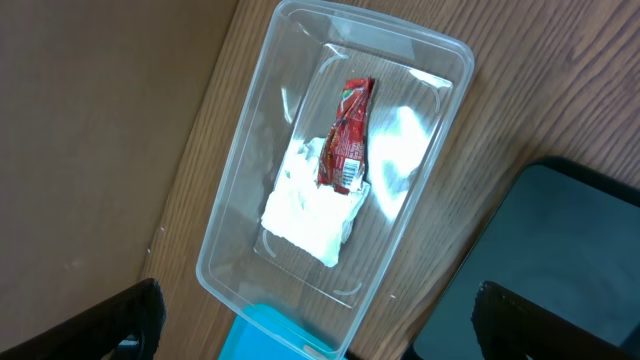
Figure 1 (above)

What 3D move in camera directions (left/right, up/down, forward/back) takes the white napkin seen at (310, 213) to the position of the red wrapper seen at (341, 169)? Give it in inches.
1.4 in right, then 2.0 in up, then 1.3 in back
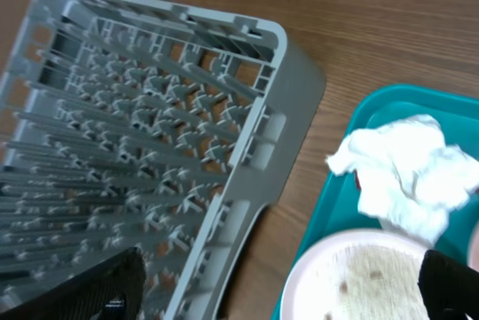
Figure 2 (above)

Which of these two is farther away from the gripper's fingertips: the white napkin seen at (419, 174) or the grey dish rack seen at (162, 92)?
The grey dish rack
